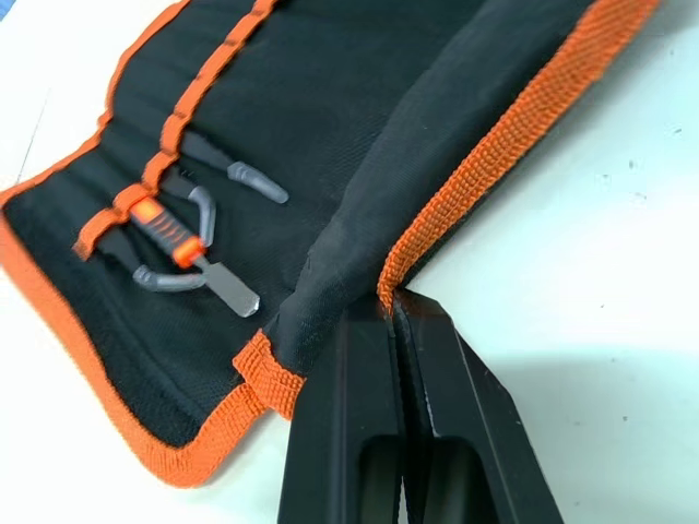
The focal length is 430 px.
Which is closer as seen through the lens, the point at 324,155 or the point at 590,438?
the point at 590,438

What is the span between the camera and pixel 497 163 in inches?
3.49

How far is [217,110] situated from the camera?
146 millimetres

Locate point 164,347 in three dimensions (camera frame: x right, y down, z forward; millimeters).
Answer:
(-53, 25, 122)

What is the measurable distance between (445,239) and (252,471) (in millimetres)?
69

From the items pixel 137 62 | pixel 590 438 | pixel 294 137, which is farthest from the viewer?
pixel 137 62

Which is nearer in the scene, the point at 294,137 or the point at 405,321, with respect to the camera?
the point at 405,321

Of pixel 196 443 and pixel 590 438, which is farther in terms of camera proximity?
pixel 196 443

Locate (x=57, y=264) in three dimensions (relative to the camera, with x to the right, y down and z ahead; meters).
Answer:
(-0.103, 0.001, 0.149)

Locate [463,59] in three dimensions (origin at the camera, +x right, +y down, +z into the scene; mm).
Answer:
(25, -44, 93)

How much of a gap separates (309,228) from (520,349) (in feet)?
0.20

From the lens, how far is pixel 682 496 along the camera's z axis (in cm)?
6.3

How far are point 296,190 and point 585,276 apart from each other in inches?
3.00

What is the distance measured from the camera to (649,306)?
75 millimetres

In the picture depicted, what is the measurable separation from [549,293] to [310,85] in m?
0.09

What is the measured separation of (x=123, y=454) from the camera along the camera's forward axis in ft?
0.38

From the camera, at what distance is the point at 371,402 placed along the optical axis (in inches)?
2.37

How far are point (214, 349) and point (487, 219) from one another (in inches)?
3.03

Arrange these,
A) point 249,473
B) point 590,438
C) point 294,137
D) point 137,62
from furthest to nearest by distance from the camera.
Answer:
point 137,62 → point 294,137 → point 249,473 → point 590,438

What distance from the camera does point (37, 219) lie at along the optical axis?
16.0cm

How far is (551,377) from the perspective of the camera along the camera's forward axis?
77 millimetres

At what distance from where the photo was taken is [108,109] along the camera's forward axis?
181 mm

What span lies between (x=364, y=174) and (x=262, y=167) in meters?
0.04
